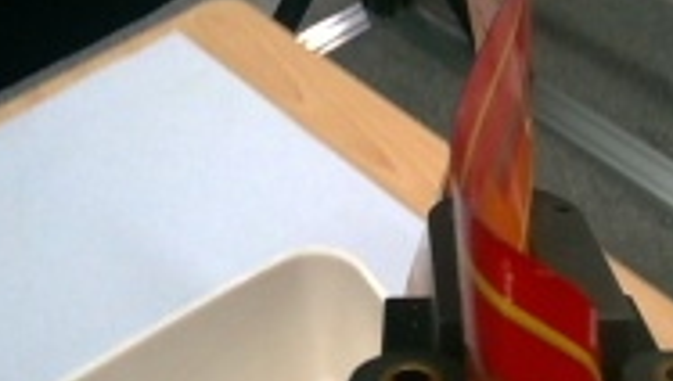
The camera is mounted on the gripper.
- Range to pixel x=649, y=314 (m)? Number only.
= 0.381
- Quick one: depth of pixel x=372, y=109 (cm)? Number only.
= 52.0
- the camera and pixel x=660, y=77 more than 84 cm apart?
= Yes.
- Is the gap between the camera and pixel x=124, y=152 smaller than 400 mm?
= No.
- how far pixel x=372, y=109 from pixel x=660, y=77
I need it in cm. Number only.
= 105.6
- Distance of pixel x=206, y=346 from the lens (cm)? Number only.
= 30.7
